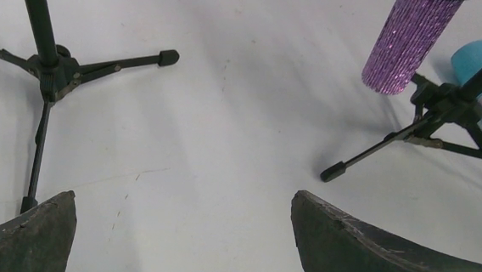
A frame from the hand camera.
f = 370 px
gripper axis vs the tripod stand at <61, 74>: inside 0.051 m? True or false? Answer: false
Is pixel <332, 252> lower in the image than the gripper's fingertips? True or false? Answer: True.
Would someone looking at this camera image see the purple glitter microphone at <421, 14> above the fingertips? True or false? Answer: True.
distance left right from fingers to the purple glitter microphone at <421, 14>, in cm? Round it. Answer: The arm's lateral step to align the jaws with the purple glitter microphone at <421, 14> is 16 cm right.
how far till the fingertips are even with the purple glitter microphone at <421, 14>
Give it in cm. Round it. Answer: For the fingertips to be even with the purple glitter microphone at <421, 14>, the arm must advance 15 cm.
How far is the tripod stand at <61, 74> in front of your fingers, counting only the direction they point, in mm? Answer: The axial distance from the jaws to the tripod stand at <61, 74> is 161 mm.
